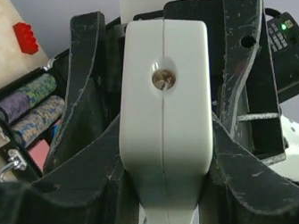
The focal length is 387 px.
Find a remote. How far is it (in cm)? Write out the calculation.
Position in the image: (168, 93)
Edges: (121, 126), (211, 126)
Span in pixels = 211 - 121 = 90 px
Physical span ~ 2.0 cm
Depth = focal length * physical span / span in pixels = 387 * 2.0 / 90 = 8.6 cm
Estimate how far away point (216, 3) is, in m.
0.23
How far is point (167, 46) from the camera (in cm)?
9.4
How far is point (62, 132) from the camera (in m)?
0.18
